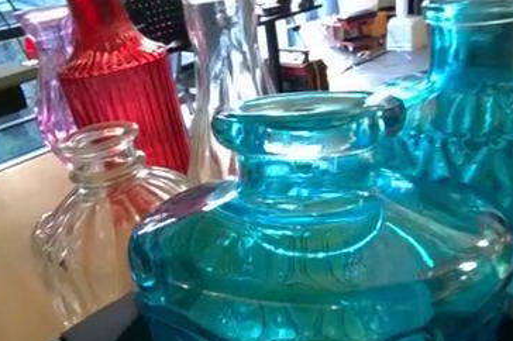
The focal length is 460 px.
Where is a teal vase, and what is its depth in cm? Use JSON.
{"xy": [319, 316], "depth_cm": 5.7}
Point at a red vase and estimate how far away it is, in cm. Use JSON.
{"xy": [117, 79], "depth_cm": 22.6}
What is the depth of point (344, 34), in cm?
409.6
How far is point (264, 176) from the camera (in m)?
0.07
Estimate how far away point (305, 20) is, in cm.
371.6
